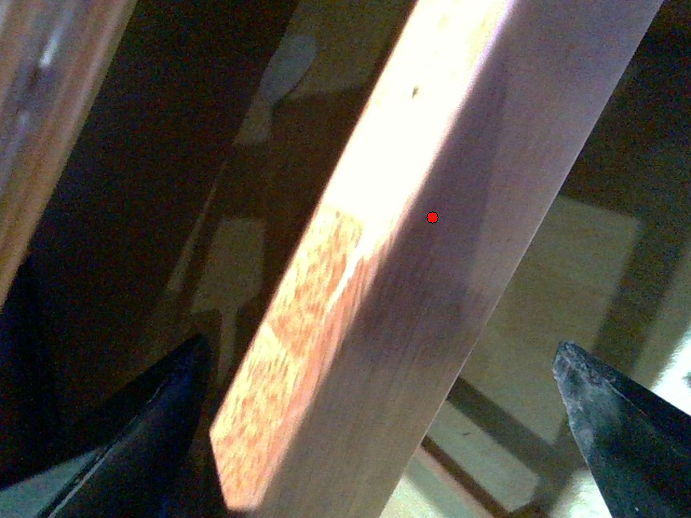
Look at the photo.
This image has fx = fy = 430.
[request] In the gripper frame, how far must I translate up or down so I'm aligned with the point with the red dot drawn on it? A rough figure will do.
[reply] 4 cm up
